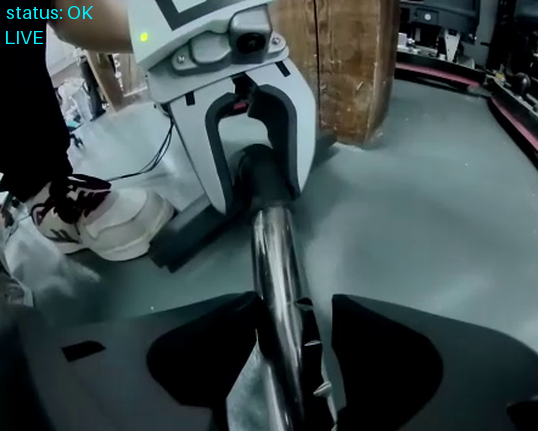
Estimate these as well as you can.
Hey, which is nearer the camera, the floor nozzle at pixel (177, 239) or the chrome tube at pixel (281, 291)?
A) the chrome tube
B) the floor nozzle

A

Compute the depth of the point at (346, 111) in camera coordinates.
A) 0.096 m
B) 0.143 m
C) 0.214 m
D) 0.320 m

C

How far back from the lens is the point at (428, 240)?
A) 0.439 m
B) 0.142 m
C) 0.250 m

B

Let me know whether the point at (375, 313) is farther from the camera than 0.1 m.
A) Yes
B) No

B

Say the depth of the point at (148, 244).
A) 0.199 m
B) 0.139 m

A

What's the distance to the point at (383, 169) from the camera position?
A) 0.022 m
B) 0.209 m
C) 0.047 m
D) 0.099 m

B

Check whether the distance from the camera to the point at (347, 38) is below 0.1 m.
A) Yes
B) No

B

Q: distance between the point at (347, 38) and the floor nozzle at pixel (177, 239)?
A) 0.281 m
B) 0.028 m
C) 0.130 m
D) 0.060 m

A

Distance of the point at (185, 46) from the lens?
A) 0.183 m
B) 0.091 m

B

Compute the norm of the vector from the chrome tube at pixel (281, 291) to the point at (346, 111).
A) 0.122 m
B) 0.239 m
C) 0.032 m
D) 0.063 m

B

